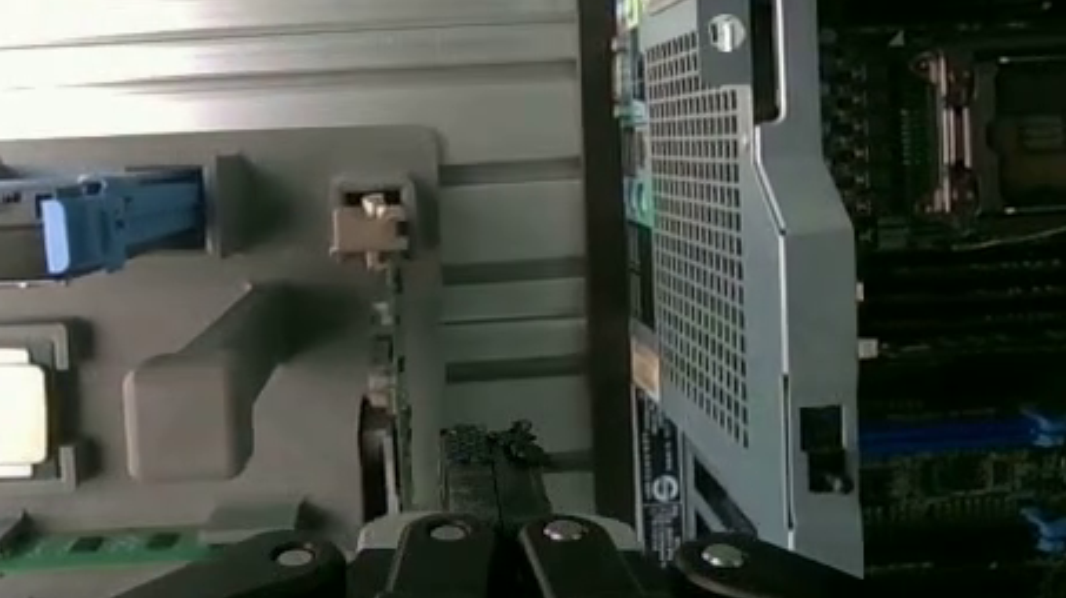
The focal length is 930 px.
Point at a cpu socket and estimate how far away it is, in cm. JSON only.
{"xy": [1038, 116], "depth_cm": 35.7}
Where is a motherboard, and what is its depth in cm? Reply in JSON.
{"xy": [1010, 52], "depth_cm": 35.7}
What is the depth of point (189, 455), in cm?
22.7
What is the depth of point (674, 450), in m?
0.361
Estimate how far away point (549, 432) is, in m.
0.378
